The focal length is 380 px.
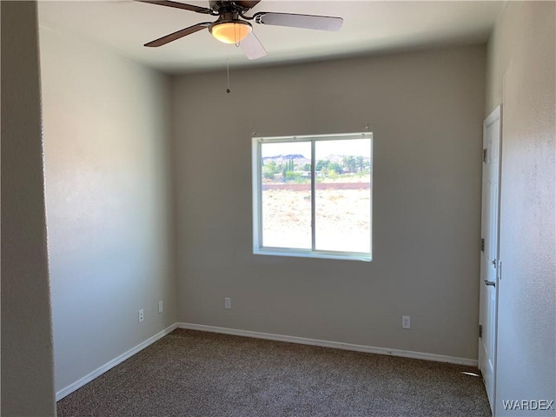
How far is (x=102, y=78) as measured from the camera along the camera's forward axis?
3.21m

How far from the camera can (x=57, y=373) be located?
281cm

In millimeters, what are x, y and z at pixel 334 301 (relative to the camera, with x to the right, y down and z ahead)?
(542, 894, 3674)

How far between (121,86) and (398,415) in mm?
3463

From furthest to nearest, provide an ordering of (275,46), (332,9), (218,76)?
(218,76) > (275,46) > (332,9)

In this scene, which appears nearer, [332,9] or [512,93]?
[512,93]

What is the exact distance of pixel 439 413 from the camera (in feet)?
8.57

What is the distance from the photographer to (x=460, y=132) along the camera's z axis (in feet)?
10.5

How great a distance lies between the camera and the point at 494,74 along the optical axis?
106 inches

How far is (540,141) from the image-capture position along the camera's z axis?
150 cm

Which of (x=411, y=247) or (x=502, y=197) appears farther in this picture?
(x=411, y=247)

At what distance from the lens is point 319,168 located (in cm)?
377

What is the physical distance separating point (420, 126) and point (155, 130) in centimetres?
255

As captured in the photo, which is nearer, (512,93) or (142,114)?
(512,93)

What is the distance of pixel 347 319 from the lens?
143 inches

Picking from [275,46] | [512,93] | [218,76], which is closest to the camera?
[512,93]

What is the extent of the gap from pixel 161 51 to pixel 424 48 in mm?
2244

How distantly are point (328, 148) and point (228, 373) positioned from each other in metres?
2.24

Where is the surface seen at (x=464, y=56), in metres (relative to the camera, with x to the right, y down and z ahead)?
(1.55, -1.26, 3.17)

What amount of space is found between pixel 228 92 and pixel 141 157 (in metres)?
1.08

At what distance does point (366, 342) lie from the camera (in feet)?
11.8

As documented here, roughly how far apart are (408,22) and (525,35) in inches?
39.8

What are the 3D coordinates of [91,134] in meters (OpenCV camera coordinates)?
(-1.52, -0.61, 3.11)
